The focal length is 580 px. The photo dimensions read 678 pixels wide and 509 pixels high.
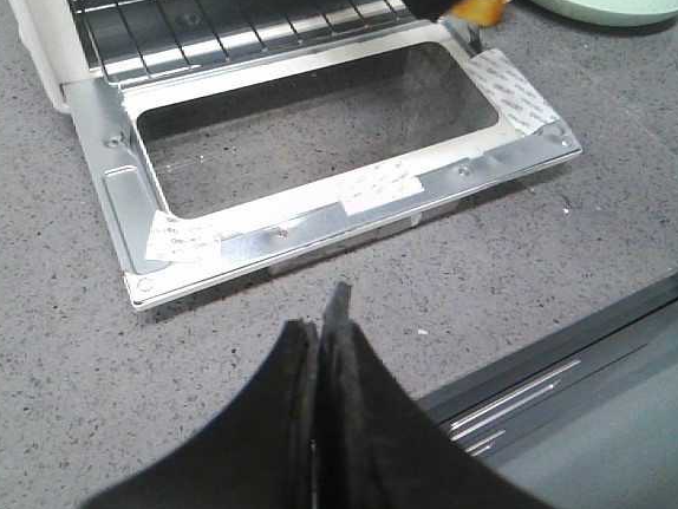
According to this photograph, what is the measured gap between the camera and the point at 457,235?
0.367 m

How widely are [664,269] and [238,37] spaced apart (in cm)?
31.3

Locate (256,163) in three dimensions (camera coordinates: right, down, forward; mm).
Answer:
(-55, -61, 385)

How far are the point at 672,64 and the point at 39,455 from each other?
1.735 feet

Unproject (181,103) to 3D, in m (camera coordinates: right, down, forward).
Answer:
(-0.100, -0.096, 0.363)

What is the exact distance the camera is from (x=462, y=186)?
0.345m

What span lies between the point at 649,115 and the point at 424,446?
452mm

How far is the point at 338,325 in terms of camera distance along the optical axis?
117 millimetres

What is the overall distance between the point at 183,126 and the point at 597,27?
36.4 centimetres

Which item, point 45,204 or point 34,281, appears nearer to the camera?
point 34,281

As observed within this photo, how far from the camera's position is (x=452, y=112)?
1.397ft

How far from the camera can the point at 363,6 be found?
1.382 feet

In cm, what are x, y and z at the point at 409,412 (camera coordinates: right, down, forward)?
(1.0, 2.3, 8.6)

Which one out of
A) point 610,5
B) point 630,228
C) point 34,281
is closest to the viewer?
point 34,281

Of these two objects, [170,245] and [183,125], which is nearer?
[170,245]

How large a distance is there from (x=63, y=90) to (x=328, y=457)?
329mm

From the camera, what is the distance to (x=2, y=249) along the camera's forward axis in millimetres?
333

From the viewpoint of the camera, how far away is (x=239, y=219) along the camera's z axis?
315 millimetres

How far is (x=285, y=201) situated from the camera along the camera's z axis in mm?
325

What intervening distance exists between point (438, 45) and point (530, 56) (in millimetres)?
103

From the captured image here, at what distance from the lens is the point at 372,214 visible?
1.073ft

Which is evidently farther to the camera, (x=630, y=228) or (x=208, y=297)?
(x=630, y=228)

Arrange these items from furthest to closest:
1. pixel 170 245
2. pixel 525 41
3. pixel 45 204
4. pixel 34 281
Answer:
1. pixel 525 41
2. pixel 45 204
3. pixel 34 281
4. pixel 170 245
